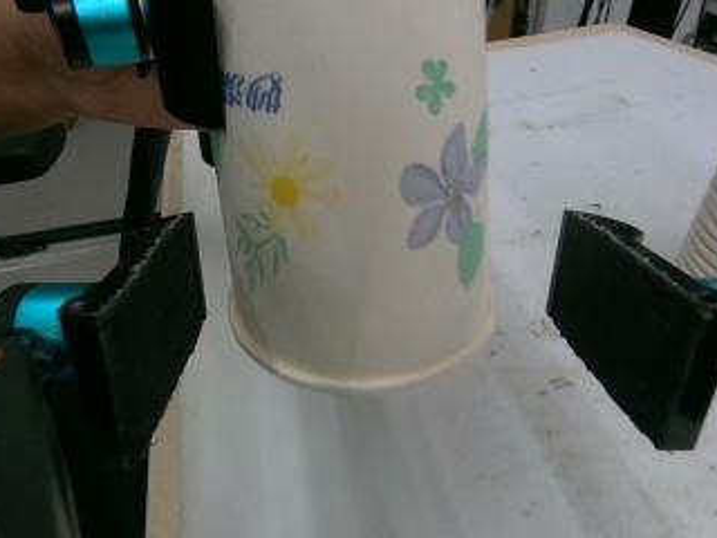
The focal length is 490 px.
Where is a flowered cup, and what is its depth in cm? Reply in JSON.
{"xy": [350, 149], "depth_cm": 8.6}
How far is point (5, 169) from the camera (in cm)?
35.4
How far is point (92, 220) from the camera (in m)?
1.553
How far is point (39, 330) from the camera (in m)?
0.079
